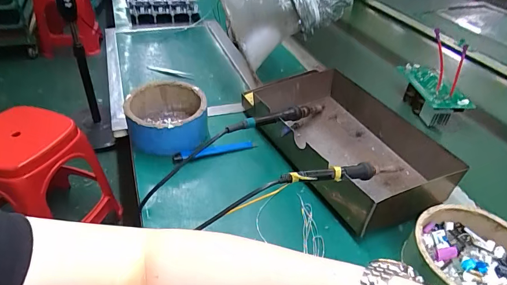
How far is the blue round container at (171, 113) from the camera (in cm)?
55.3
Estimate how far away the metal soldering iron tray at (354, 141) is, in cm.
52.1
